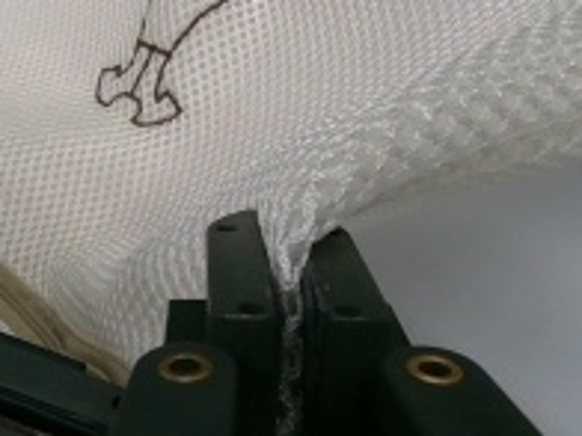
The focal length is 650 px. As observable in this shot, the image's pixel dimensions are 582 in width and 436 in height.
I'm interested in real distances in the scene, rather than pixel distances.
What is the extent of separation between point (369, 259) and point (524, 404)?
59 millimetres

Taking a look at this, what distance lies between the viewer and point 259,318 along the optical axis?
0.083m

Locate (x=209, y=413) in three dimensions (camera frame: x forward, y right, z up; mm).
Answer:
(66, -9, -20)

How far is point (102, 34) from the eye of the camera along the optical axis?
0.263m

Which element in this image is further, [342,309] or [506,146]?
[506,146]

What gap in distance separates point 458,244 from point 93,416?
0.420 feet

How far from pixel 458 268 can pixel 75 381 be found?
123 mm

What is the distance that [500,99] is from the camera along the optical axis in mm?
134

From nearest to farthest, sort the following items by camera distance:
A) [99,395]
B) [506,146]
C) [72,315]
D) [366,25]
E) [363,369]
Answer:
[363,369]
[99,395]
[506,146]
[72,315]
[366,25]

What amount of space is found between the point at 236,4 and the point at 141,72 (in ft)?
0.147

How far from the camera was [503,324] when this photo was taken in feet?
0.627

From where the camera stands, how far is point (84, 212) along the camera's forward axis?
21.9 centimetres

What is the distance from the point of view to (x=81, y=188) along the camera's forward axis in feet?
0.737

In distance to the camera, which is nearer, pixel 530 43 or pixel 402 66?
pixel 530 43

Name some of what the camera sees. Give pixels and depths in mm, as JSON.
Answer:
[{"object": "small brown logo", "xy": [173, 22], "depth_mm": 252}]

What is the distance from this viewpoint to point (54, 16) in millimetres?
272

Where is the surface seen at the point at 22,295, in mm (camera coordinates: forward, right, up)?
(203, -89, -25)

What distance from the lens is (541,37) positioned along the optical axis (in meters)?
0.150
